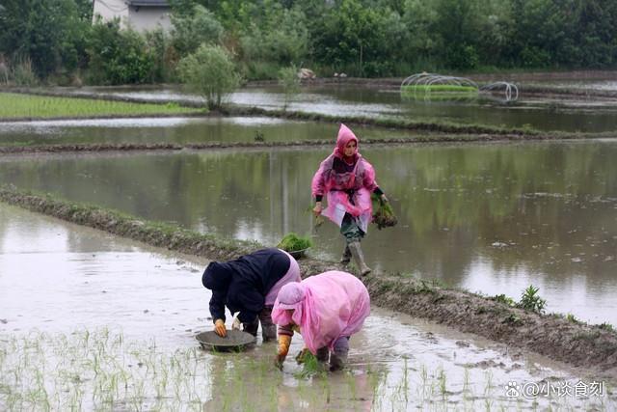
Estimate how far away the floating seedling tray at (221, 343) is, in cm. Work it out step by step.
Edges: (196, 340), (256, 340)
Actual size ≈ 35.6 cm
Size in the image = 256 − 196 = 60 px
Focal length ≈ 1640 px
Depth = focal length × actual size / size in the image = 1640 × 35.6 / 60 = 973.1 cm
